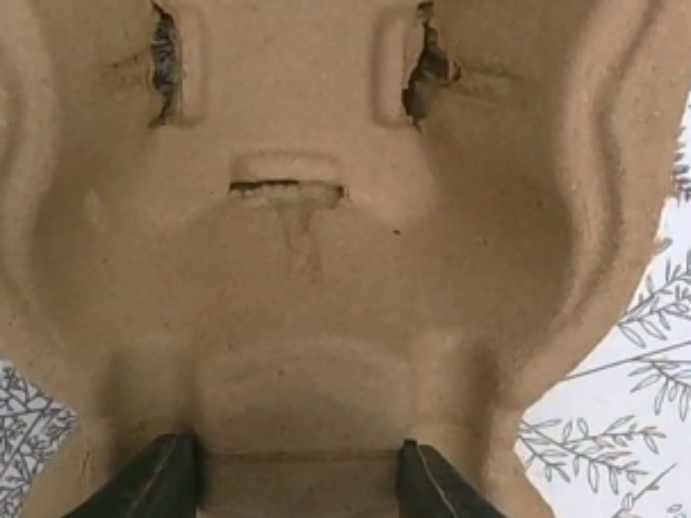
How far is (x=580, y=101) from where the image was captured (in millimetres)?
133

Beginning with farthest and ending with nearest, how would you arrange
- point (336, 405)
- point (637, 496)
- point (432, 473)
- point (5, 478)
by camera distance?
point (637, 496) > point (5, 478) > point (336, 405) > point (432, 473)

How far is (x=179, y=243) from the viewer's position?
15.9 cm

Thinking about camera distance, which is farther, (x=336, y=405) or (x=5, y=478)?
(x=5, y=478)

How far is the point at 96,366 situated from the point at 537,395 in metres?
0.071

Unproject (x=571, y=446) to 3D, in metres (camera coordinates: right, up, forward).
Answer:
(0.060, -0.049, 0.235)

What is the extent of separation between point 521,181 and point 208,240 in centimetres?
5.5

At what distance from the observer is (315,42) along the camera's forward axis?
165 mm

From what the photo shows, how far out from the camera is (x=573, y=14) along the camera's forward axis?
13.3 cm

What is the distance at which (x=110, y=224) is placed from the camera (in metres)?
0.152

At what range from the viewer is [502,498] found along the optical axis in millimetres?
150

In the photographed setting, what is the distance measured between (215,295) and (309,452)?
3.1cm

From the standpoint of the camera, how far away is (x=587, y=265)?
0.454ft

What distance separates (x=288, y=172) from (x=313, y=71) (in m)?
0.018

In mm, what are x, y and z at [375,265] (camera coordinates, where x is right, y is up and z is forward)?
(5, -1, 157)

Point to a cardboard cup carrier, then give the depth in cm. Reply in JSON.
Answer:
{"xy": [304, 94], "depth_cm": 16.7}

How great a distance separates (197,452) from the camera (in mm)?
139
